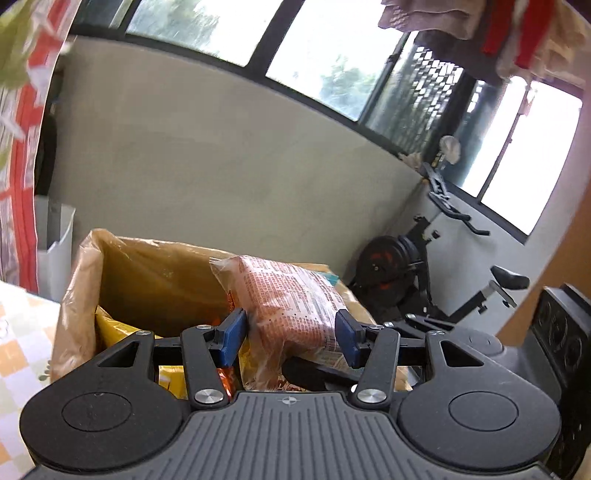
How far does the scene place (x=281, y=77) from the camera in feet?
4.19

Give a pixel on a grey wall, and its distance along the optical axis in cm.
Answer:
(222,166), 128.9 cm

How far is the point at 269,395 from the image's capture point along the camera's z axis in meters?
0.06

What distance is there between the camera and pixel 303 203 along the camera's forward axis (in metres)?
1.60

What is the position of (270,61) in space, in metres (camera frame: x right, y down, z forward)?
(-0.100, -0.990, 1.199)

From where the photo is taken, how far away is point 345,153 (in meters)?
1.50

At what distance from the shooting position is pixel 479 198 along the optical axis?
1585 mm

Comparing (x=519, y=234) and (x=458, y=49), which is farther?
(x=519, y=234)

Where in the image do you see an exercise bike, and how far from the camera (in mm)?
[394,266], 1635 mm

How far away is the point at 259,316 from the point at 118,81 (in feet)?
4.16

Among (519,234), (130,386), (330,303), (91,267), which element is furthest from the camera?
(519,234)

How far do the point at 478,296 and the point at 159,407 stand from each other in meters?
1.52

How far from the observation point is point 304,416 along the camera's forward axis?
5.4 centimetres

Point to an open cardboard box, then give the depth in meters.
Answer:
(155, 266), 0.272 meters

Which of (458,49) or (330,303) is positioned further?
(458,49)

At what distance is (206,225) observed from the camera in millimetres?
1435

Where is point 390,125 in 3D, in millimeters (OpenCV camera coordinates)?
(713, -885, 1722)

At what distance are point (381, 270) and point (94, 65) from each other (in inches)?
76.93

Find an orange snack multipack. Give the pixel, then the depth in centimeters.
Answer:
(292, 303), 14.3 centimeters

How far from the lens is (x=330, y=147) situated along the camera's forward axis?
57.15 inches

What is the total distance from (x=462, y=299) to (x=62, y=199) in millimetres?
2284

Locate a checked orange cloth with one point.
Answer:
(19, 347)
